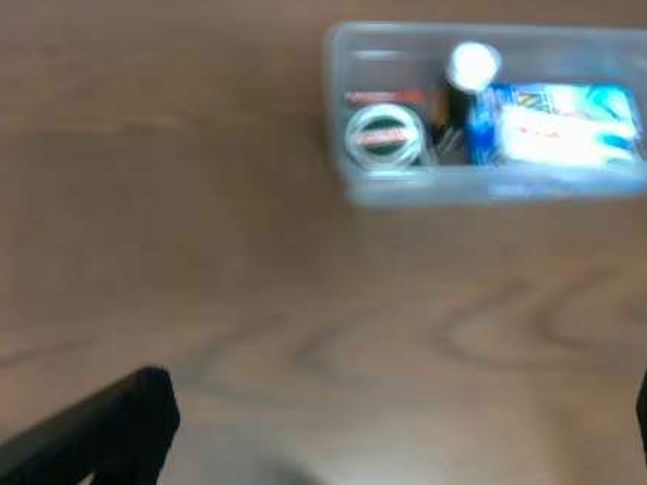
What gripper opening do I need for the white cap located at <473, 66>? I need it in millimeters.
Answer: 39 mm
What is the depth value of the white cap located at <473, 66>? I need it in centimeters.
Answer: 36.8 cm
